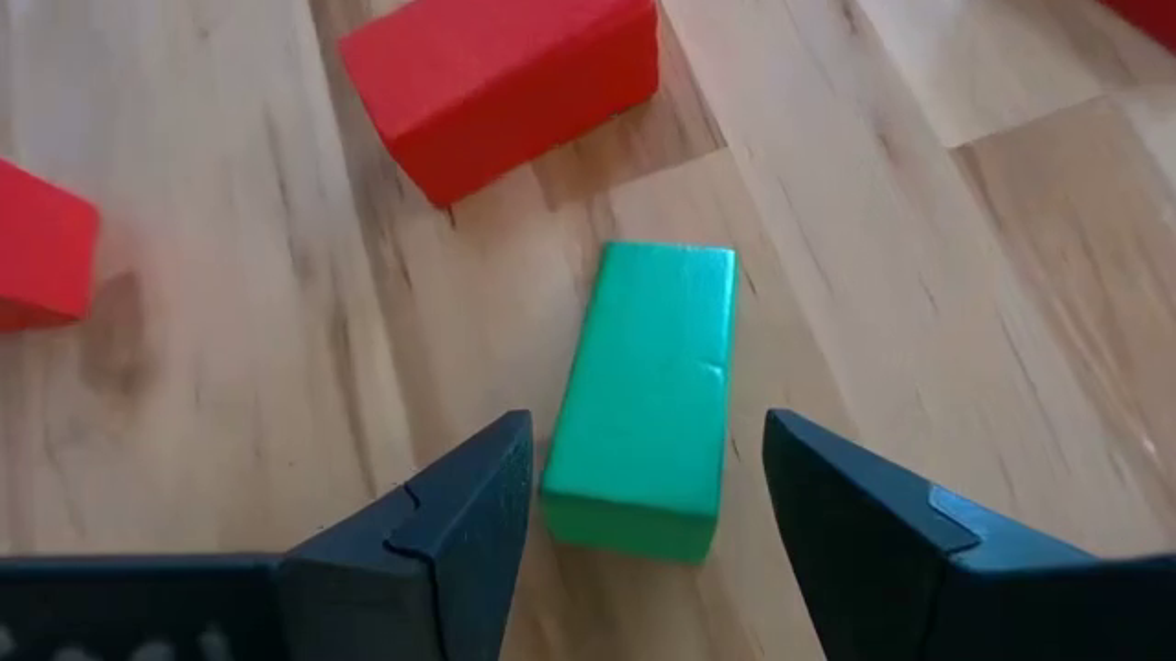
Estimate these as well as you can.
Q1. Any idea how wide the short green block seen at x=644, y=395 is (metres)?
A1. 0.030 metres

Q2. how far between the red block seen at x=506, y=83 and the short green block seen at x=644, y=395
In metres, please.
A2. 0.067 metres

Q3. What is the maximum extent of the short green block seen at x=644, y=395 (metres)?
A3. 0.062 metres

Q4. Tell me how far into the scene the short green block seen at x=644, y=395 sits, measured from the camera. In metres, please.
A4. 0.112 metres

